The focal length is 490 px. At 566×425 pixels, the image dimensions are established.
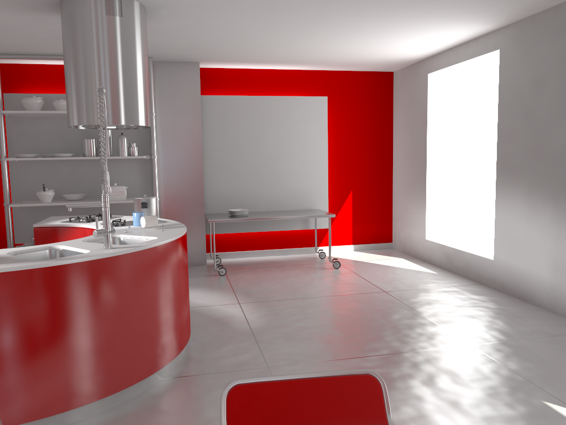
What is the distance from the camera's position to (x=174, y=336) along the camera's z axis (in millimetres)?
3177

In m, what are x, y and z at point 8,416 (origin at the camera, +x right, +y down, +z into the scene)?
(-1.34, 0.99, 2.38)

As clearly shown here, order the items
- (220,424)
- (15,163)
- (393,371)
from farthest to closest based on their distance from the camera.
(15,163)
(393,371)
(220,424)

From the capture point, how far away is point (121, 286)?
2.71m

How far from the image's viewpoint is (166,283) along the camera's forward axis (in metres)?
3.07

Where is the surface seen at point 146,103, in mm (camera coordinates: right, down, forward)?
(-1098, -872, 3934)

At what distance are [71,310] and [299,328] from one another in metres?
1.96

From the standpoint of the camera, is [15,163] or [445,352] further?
[15,163]

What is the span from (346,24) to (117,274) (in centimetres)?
318

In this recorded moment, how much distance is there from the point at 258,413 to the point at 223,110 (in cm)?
557

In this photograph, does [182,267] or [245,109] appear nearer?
[182,267]

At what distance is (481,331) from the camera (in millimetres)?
3832

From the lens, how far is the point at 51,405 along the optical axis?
2.48 meters

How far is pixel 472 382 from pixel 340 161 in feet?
14.7

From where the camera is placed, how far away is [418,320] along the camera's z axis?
412 centimetres

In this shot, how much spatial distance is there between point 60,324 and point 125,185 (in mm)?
3919

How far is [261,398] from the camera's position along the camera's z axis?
1140 mm

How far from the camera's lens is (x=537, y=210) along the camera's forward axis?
4389 millimetres

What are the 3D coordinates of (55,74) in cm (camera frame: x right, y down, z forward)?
(-286, -173, 616)

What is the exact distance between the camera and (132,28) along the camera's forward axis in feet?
12.3

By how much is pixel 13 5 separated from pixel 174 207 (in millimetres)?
2975

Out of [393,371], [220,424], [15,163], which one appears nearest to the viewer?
[220,424]

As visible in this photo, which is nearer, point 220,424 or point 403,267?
point 220,424
